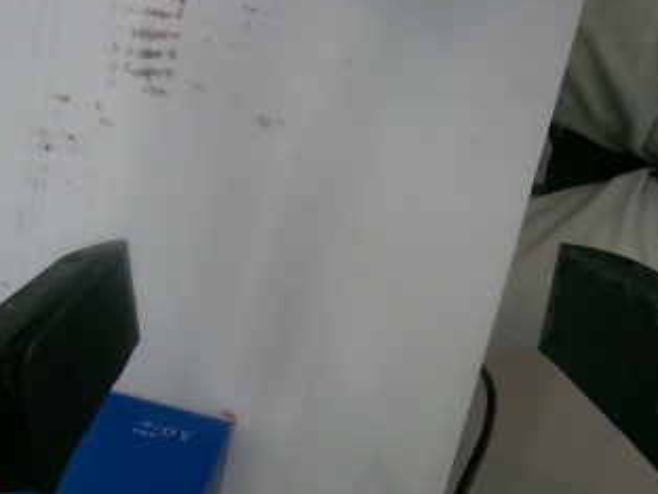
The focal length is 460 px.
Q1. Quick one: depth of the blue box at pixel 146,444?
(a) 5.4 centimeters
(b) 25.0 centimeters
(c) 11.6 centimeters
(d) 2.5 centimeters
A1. (b) 25.0 centimeters

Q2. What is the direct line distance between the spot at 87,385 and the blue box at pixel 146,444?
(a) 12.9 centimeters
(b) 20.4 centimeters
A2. (b) 20.4 centimeters

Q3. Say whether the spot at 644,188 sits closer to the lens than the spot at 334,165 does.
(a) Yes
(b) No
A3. (b) No

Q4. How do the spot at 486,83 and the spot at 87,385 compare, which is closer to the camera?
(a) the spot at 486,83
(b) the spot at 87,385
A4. (b) the spot at 87,385

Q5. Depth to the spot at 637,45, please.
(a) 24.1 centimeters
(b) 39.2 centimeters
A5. (b) 39.2 centimeters

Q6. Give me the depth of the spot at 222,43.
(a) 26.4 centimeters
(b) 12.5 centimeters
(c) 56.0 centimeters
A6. (a) 26.4 centimeters

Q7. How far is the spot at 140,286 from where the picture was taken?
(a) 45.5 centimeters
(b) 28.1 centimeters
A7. (b) 28.1 centimeters

